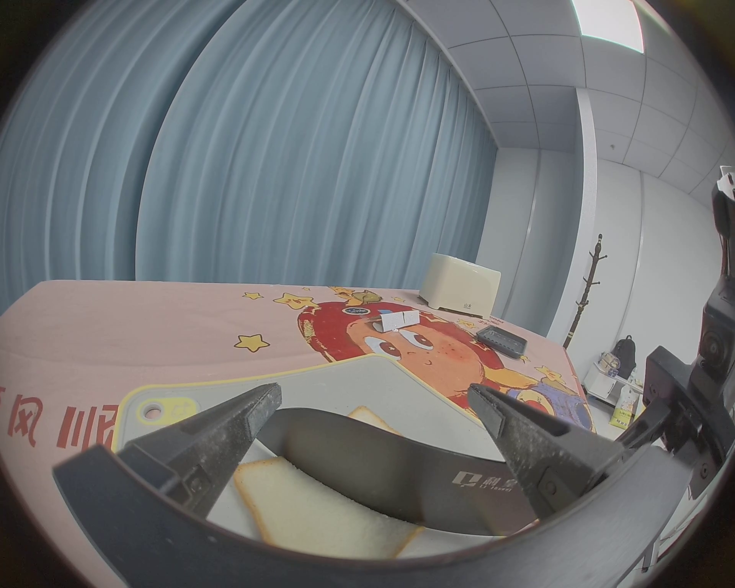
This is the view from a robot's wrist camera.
[request] Give the pixel coordinates of the grey cutting board.
[reply] [345, 386]
